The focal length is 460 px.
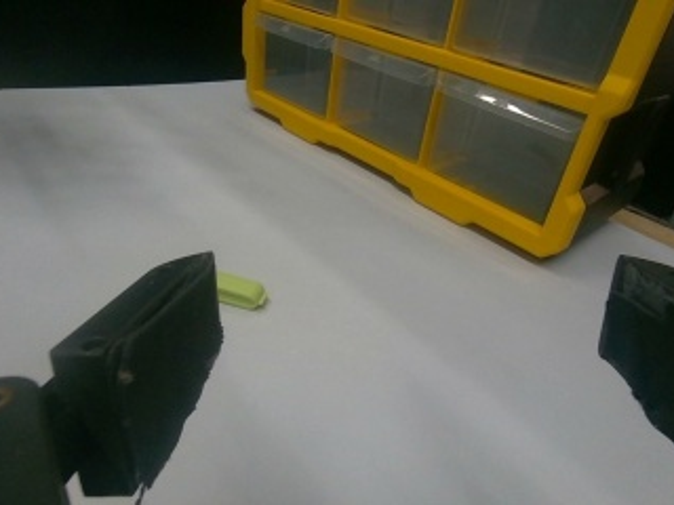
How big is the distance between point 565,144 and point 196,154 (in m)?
0.303

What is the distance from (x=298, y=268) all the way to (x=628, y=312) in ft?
0.730

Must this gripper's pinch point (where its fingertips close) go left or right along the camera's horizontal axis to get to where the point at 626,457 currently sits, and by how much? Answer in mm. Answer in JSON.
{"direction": "right", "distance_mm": 112}

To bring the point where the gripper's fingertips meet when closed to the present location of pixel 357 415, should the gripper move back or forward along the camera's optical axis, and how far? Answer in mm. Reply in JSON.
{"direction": "forward", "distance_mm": 88}

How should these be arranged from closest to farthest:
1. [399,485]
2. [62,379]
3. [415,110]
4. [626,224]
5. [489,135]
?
1. [62,379]
2. [399,485]
3. [489,135]
4. [415,110]
5. [626,224]

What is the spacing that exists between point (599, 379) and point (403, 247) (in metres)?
0.147

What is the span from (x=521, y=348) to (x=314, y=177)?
0.233 metres

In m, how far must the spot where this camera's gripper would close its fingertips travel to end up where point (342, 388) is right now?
0.115

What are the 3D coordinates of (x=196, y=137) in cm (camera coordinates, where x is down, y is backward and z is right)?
(-11.2, -45.3, -13.5)

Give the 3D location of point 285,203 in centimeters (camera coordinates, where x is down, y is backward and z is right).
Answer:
(-3.9, -36.0, -4.0)

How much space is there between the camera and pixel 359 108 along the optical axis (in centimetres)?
42.3

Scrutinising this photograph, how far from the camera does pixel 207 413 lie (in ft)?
0.636

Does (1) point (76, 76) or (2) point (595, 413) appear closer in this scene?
(2) point (595, 413)

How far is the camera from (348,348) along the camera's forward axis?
234mm

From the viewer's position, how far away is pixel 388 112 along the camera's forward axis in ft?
1.306

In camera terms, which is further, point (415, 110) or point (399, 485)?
point (415, 110)

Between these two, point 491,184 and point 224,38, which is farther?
point 224,38

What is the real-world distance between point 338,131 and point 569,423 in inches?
12.86

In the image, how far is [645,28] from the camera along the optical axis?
0.236 meters

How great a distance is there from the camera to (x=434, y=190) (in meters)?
0.367

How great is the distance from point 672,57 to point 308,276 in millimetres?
263

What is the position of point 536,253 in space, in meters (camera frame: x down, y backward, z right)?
(0.001, -0.316, 0.141)

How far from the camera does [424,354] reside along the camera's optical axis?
23.5 centimetres

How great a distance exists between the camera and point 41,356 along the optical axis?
0.691 ft

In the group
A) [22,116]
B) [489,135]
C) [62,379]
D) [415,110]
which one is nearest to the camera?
[62,379]

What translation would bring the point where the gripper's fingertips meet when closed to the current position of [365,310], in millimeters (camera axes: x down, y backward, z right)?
(27, -149, 1)

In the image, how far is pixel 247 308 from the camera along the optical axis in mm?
251
